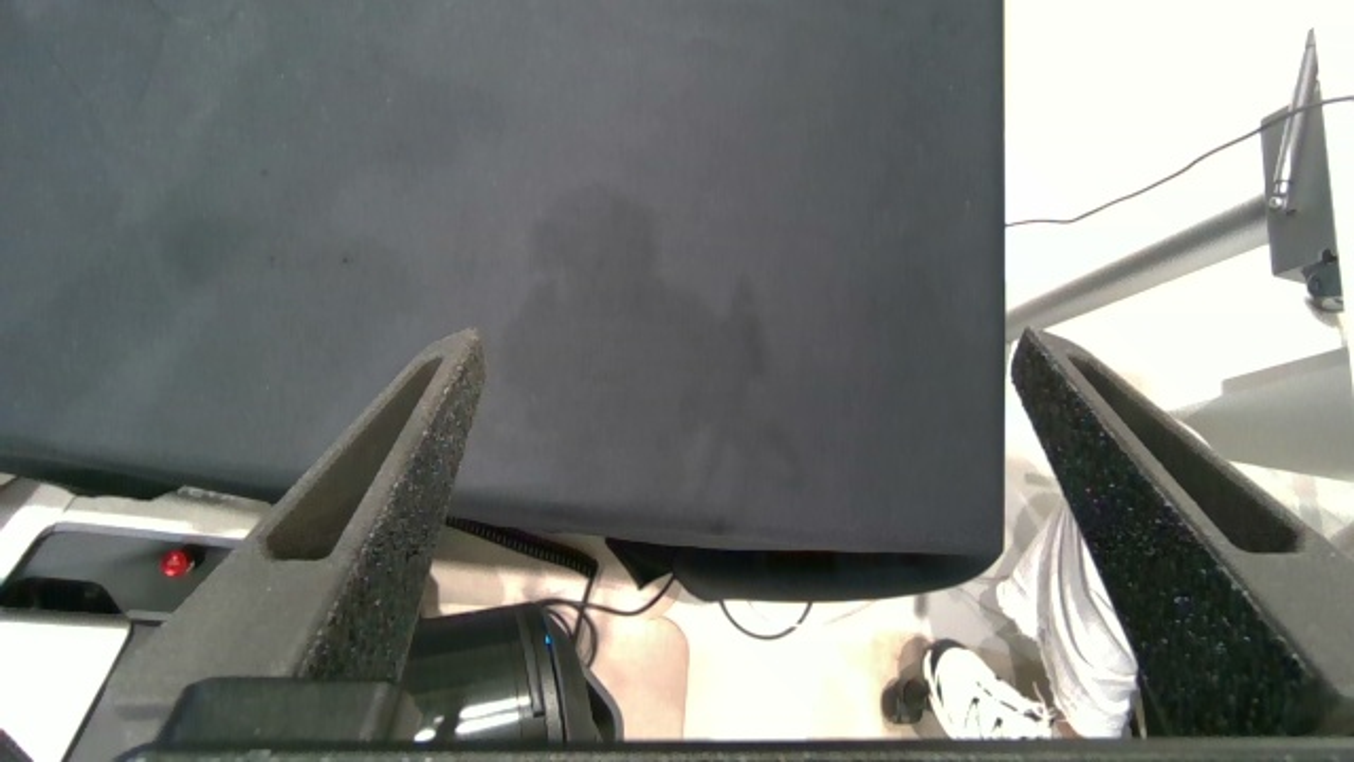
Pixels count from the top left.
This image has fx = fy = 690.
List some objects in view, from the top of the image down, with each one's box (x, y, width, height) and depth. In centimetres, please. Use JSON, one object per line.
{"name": "red emergency stop button", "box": [161, 548, 36, 30], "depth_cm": 75.3}
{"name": "white sneaker", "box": [922, 641, 134, 98], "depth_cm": 100.3}

